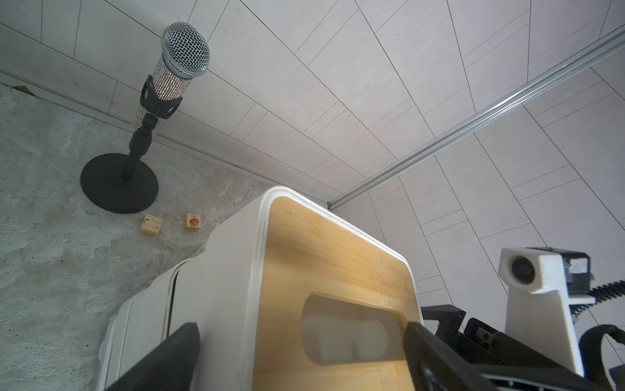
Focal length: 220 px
Should the TCP slide left or right to align with the black round stand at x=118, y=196? -> left
Range to the black round stand? -> around 384 mm
Could you tell me how far to the left or right the small wooden cube at x=153, y=223 is from the fingers? -> 280 mm to the left
How far forward along the gripper's pointing direction does the small wooden cube at x=153, y=223 sit relative to the gripper's fingertips? -> around 288 mm
